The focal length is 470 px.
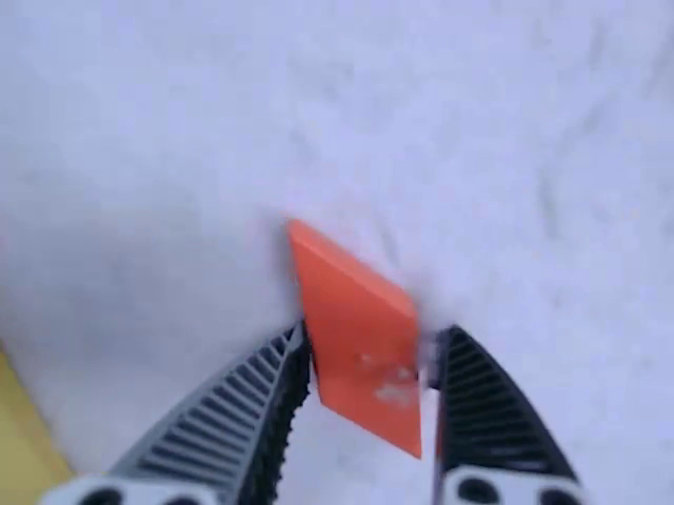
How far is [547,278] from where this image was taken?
11.3cm

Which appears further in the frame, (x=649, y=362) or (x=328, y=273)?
(x=649, y=362)

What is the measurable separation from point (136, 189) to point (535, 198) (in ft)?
0.285

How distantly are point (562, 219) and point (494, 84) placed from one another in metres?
0.034

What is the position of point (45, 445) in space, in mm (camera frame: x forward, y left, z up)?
(131, 80, -53)

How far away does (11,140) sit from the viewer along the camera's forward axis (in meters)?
0.099

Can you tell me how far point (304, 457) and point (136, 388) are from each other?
5.1 centimetres

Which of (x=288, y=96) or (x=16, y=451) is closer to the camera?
(x=288, y=96)

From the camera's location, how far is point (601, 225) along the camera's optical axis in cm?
10.8

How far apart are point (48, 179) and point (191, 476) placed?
6.8 centimetres

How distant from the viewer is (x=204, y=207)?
10.5cm

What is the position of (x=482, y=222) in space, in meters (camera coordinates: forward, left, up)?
(0.107, -0.033, 0.007)

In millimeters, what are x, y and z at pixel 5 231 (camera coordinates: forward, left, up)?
(107, 74, 5)

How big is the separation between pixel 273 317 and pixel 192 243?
26 millimetres

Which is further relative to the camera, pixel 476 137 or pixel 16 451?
pixel 16 451

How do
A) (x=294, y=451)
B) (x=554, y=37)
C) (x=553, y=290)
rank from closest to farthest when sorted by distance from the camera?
1. (x=554, y=37)
2. (x=553, y=290)
3. (x=294, y=451)

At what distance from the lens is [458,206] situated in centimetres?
10.5

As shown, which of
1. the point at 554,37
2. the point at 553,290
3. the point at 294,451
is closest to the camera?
the point at 554,37

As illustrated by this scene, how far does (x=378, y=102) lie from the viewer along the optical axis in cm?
9.6

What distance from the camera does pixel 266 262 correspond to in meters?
0.111

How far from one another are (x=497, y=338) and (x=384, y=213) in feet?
0.147

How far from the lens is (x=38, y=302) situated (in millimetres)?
115

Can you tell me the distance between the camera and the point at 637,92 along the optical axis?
9.6 centimetres
